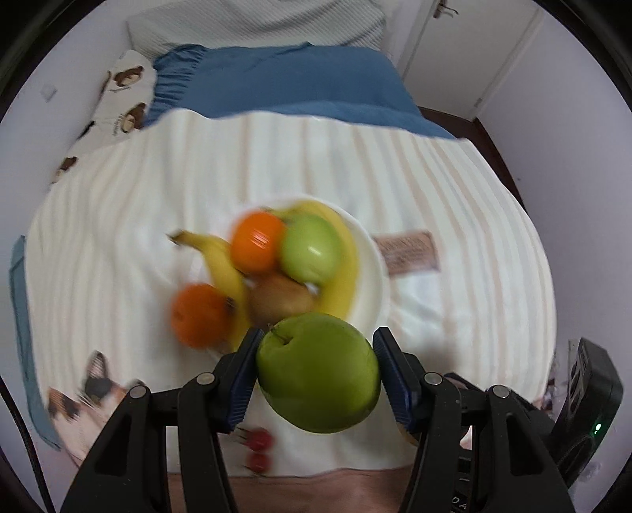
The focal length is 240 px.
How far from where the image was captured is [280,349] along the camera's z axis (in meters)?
0.086

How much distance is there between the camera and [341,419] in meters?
0.079

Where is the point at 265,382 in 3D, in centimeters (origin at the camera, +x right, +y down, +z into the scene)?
(-1.9, 4.4, 8.5)

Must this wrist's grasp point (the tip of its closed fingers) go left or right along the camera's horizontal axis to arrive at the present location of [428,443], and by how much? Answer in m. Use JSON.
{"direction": "right", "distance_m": 0.028}

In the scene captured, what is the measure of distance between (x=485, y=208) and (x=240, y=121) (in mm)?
373

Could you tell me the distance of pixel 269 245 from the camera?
0.752ft

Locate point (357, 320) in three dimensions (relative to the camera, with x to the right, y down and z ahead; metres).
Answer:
(0.044, 0.056, 0.254)

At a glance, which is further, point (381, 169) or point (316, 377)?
point (381, 169)

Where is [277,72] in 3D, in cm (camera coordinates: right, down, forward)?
(-16.9, -85.5, 79.3)

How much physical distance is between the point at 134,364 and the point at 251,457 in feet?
0.564

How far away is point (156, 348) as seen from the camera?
0.218 metres

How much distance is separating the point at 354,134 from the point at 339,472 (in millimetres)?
465

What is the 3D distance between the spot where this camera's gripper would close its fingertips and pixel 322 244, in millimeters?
96

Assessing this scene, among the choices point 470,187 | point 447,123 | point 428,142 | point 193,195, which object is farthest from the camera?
point 447,123

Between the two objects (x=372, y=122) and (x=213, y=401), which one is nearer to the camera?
(x=213, y=401)

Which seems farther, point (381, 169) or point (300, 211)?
point (381, 169)

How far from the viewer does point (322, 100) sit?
2.481 ft

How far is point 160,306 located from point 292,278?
0.155 metres

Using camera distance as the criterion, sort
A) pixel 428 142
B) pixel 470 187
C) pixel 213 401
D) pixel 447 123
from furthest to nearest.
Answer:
1. pixel 447 123
2. pixel 428 142
3. pixel 470 187
4. pixel 213 401

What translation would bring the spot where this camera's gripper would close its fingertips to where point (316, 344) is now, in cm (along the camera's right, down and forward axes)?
(0.0, -0.8, -4.7)

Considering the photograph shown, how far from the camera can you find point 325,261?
0.211 metres

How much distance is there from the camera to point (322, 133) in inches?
12.44

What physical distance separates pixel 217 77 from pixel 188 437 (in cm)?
120.4

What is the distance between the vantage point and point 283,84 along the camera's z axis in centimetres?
76.9

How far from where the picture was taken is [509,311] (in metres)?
0.251

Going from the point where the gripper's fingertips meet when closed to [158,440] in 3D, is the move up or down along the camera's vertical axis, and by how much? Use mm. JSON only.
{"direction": "down", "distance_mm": 19}

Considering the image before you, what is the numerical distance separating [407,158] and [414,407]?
358 mm
